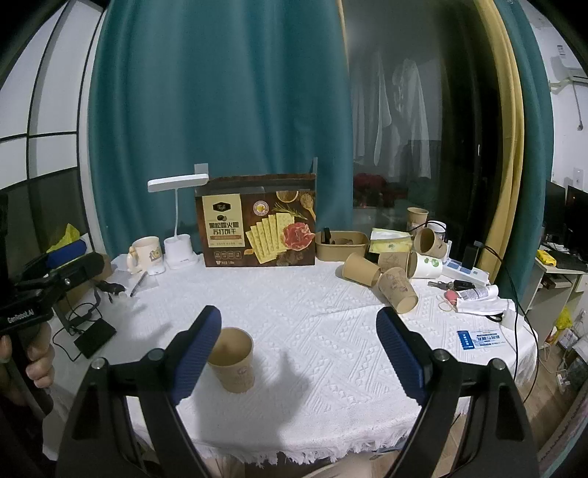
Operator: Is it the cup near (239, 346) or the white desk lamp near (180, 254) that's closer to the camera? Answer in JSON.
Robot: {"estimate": "cup"}
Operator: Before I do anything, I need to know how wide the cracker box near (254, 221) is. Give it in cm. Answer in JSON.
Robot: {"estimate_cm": 32.9}
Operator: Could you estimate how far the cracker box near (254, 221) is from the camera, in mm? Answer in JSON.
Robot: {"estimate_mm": 595}
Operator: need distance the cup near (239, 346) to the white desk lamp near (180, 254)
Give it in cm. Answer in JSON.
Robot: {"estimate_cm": 46.5}
